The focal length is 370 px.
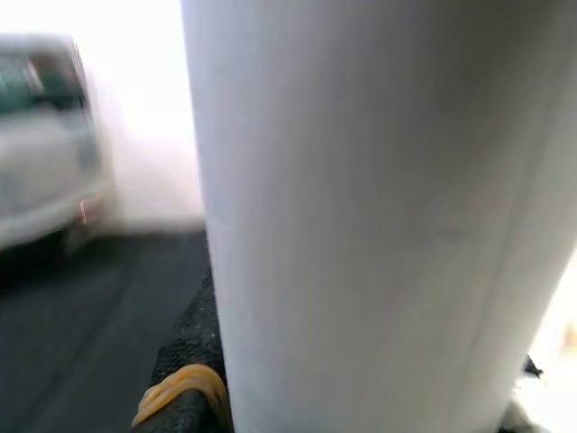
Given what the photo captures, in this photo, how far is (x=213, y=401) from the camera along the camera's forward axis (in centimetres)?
6.4

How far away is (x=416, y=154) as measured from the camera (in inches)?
1.68

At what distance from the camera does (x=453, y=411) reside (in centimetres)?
6.2

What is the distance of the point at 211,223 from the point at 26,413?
0.349 m

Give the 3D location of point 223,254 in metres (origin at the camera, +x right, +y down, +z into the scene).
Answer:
(-0.011, 0.007, 0.061)

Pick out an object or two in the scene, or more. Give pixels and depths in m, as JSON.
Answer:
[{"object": "leg", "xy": [360, 216], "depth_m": 0.047}]

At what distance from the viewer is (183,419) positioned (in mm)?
60

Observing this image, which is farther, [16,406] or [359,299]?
[16,406]

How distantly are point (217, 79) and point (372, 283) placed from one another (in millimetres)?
35

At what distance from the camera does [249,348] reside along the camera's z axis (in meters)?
0.063

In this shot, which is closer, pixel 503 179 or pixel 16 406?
pixel 503 179

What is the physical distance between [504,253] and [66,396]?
37.3 cm

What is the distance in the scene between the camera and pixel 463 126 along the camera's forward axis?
0.041m

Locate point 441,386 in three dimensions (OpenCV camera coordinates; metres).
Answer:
(0.024, 0.028, 0.059)

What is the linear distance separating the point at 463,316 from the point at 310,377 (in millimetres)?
26

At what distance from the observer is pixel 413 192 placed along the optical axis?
0.045 m

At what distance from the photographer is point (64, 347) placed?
1.204 ft
